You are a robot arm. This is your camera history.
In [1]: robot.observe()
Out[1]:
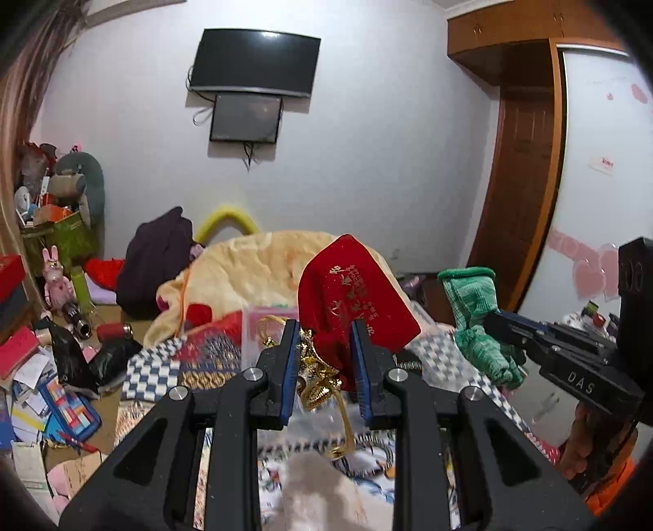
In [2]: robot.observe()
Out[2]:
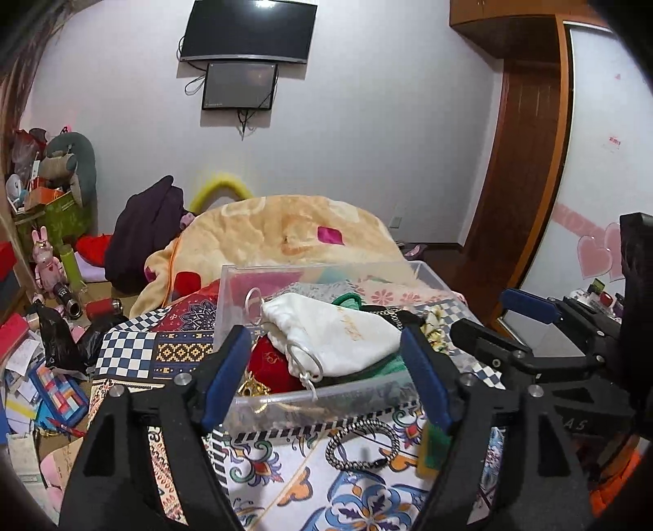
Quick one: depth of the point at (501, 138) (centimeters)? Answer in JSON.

{"answer_cm": 163.6}

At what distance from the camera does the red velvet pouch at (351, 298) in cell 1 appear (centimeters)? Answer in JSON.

{"answer_cm": 13.1}

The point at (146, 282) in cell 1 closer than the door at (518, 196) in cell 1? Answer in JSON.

{"answer": true}

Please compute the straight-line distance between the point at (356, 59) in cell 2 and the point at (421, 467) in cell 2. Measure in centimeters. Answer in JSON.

{"answer_cm": 180.0}

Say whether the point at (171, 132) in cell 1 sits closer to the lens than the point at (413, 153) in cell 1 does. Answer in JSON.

{"answer": true}

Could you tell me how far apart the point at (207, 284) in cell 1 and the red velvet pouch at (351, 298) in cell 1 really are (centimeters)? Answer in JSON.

{"answer_cm": 65.3}

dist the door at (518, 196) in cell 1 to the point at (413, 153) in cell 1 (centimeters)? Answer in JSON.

{"answer_cm": 100.7}

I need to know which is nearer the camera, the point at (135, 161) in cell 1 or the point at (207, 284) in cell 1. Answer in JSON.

{"answer": "point at (207, 284) in cell 1"}

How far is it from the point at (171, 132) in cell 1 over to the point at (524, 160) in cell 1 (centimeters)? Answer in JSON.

{"answer_cm": 262.6}

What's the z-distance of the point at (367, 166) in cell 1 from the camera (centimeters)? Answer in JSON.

{"answer_cm": 162.1}

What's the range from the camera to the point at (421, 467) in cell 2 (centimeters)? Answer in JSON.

{"answer_cm": 15.3}

